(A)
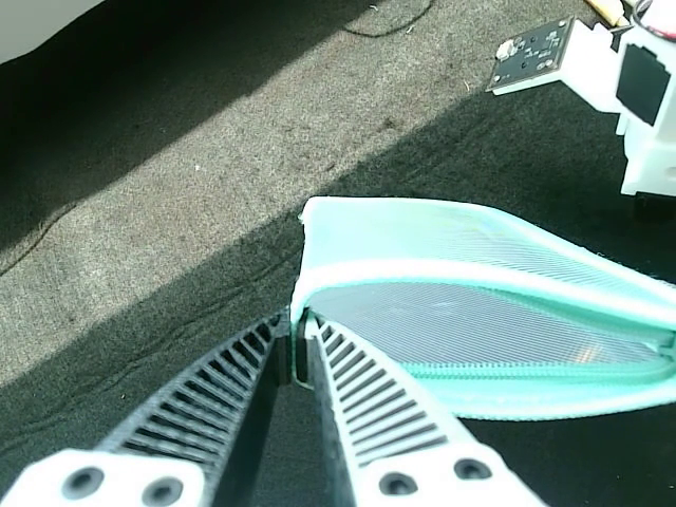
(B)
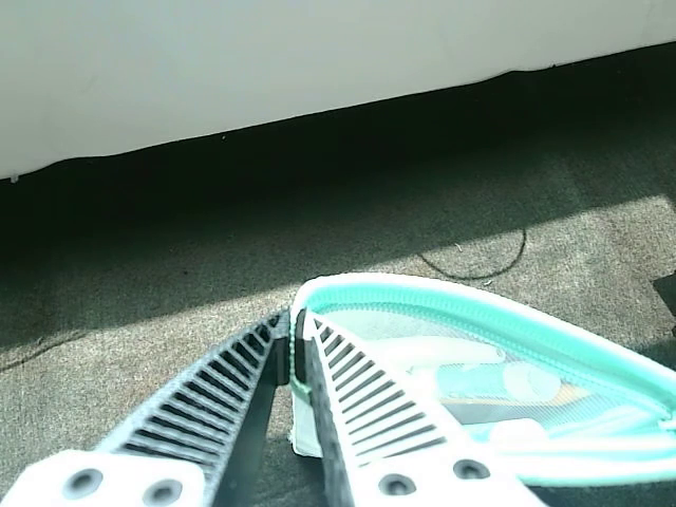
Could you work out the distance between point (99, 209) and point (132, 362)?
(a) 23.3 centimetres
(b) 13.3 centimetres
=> b
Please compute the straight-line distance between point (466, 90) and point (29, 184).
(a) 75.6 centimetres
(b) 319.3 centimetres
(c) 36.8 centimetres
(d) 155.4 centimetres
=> c
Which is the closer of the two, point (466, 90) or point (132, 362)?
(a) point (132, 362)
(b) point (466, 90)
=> a
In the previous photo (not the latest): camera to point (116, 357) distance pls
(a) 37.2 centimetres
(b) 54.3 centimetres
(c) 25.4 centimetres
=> a
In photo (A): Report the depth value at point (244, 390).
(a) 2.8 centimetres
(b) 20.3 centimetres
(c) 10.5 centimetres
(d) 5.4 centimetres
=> c
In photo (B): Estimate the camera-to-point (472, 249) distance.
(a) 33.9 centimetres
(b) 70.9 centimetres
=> a
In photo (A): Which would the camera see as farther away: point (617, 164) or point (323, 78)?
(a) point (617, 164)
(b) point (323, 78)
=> b
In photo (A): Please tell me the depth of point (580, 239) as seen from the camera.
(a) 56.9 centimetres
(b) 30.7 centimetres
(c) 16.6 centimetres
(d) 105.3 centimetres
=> b
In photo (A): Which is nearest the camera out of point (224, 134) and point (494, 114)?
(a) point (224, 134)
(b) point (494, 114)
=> b
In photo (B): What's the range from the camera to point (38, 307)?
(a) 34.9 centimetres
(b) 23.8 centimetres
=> a
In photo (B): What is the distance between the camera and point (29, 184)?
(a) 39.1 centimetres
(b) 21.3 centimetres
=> a
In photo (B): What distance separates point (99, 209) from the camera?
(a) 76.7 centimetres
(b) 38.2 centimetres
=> b
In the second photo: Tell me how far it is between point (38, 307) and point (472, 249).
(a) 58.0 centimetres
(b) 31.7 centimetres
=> b
